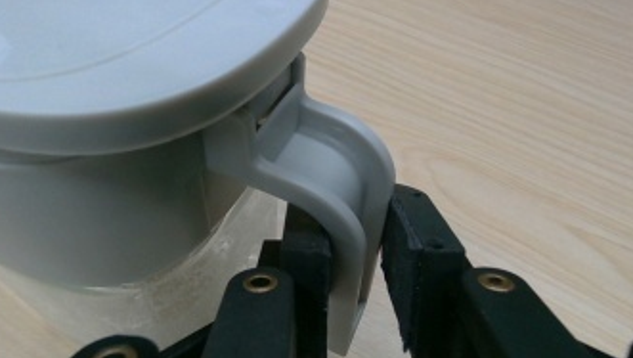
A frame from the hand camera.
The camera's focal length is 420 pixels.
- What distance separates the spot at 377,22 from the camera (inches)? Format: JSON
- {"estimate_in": 11.1}
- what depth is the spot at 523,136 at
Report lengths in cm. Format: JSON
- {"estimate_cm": 22.4}
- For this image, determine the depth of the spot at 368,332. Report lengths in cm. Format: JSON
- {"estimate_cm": 15.0}
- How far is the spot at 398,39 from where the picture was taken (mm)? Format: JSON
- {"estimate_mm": 271}
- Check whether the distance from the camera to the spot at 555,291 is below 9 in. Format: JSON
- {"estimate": true}
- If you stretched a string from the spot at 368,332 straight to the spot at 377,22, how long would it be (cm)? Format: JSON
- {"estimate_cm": 20.9}
